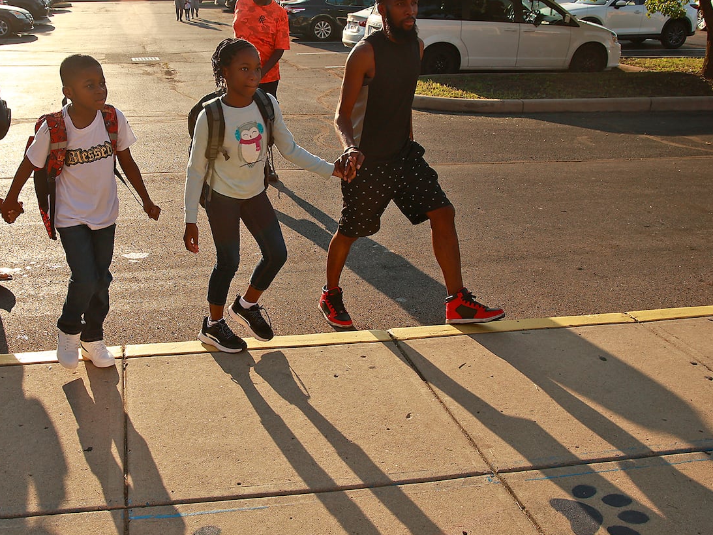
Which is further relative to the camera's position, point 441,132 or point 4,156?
point 441,132

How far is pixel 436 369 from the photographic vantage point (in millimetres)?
4395

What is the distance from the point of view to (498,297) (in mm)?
5637

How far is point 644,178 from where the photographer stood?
8772 millimetres

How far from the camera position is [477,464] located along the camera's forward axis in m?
3.58

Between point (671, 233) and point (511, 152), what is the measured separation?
3.20 m

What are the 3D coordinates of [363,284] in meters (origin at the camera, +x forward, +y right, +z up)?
(5.82, 0.05, -0.12)

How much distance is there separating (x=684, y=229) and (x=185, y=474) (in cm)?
523

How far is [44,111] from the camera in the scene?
38.3 ft

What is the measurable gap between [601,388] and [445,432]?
956 mm

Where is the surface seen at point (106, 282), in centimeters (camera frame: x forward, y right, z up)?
(414, -127, -7)

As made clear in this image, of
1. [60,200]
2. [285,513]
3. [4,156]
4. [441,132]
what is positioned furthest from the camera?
[441,132]

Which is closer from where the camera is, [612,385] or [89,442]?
[89,442]

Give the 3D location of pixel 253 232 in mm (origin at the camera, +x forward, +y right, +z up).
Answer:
(4497, -565, 191)

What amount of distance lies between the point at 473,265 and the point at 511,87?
829 centimetres

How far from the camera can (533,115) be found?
12443 mm

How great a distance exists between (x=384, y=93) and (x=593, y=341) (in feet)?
6.03

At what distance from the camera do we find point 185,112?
39.2 ft

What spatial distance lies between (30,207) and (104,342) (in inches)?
127

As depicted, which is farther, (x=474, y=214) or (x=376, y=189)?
(x=474, y=214)

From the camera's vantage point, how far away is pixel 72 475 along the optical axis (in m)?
3.35

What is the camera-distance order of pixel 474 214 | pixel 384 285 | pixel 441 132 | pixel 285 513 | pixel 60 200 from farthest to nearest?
1. pixel 441 132
2. pixel 474 214
3. pixel 384 285
4. pixel 60 200
5. pixel 285 513

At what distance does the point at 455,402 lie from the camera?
4078 mm
